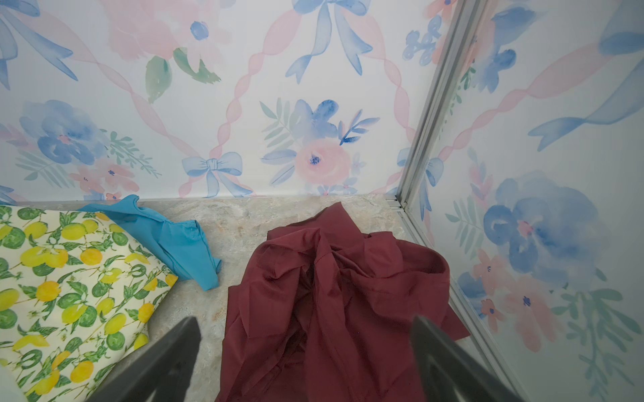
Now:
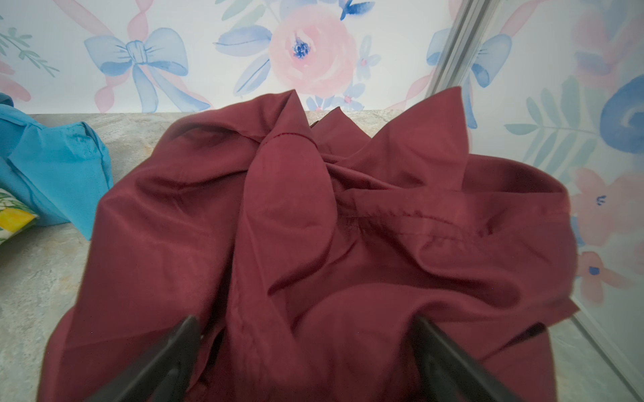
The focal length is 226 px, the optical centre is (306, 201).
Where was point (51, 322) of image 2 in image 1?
hidden
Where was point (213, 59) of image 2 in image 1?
[258, 166]
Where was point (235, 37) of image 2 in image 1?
[274, 155]
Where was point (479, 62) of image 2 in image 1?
[429, 170]
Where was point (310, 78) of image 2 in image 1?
[320, 175]
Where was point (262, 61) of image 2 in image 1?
[290, 166]
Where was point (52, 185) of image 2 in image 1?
[185, 259]
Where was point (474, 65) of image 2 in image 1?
[427, 171]
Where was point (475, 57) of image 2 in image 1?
[426, 165]
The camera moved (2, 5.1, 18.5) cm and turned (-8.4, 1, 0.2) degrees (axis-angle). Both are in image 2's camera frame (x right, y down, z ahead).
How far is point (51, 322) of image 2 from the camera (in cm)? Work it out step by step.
In image 1: hidden, so can't triangulate
Depth by eye ≈ 16.7 cm
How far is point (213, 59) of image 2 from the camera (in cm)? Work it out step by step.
In image 1: (258, 166)
Lens distortion: small, but non-square pixels can throw off triangulation
Depth by eye ≈ 36.2 cm
